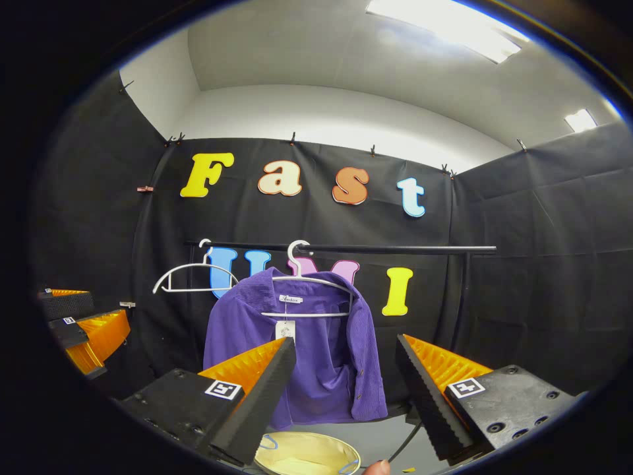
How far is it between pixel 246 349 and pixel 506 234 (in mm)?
1267

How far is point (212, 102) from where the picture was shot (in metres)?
1.408

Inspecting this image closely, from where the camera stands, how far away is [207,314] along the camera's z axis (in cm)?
89.6

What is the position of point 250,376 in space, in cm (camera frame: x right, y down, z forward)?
(-4.0, 8.7, 9.1)

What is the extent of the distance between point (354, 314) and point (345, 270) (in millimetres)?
561

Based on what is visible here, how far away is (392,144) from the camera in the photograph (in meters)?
1.435

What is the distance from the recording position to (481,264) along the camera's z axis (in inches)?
36.57

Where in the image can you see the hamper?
(306, 455)

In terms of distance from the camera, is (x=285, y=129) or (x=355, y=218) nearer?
(x=355, y=218)

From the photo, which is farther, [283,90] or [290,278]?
[283,90]

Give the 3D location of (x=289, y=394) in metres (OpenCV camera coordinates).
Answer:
(-0.092, 0.466, 0.414)

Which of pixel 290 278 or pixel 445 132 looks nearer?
pixel 290 278

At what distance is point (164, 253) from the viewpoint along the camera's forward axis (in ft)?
2.911

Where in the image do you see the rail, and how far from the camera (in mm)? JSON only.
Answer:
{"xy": [382, 249], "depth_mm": 396}

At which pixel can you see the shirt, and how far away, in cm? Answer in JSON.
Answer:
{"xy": [316, 343], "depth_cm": 45.8}

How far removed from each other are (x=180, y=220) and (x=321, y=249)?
2.849 feet

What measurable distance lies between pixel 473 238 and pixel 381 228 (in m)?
0.592

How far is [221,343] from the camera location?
1.211 feet

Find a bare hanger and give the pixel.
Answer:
(192, 273)

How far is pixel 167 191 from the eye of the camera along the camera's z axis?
3.063 feet

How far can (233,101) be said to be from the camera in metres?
1.455
